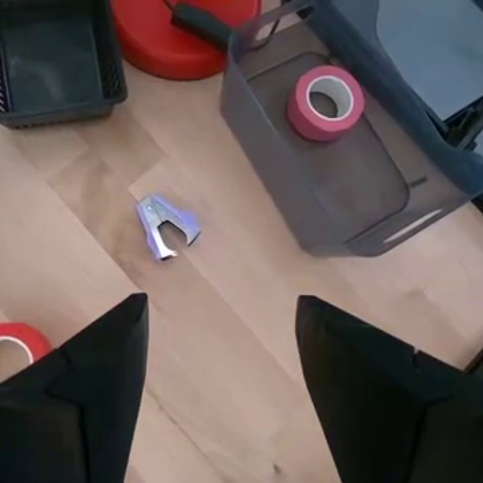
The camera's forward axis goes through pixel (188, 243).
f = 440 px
Query: What would the coordinates of the purple staple remover be in the camera's reference frame (x right, y down, z forward), in m?
Result: (-0.025, -0.022, 0.360)
